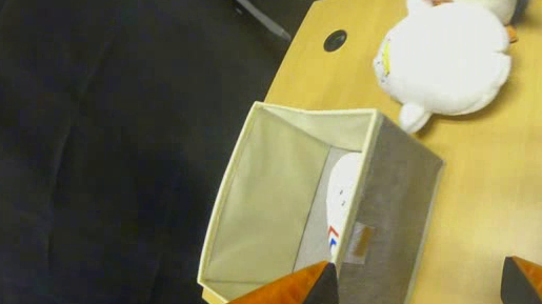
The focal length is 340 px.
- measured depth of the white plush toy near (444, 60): 329 mm
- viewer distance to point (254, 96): 1167 mm
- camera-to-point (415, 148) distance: 339 mm
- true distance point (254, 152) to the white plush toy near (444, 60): 265 mm
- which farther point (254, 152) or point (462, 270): point (254, 152)
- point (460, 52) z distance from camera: 317 mm
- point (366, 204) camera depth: 286 mm
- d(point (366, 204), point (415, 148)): 104 mm
